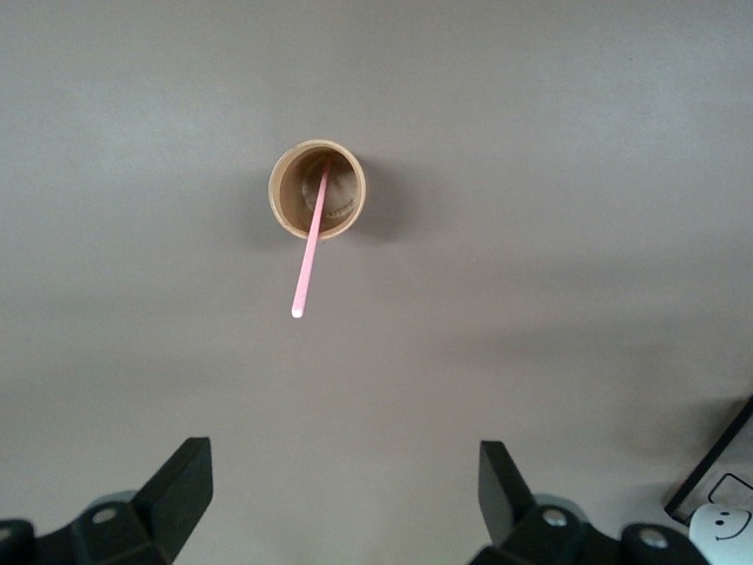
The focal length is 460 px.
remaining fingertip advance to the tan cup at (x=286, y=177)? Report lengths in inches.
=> 9.9 in
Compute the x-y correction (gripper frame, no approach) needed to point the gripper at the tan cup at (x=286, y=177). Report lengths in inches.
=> 2.7 in to the left, then 4.9 in up
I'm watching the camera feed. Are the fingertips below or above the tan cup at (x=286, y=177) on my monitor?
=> below
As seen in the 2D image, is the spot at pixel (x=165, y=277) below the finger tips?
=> no
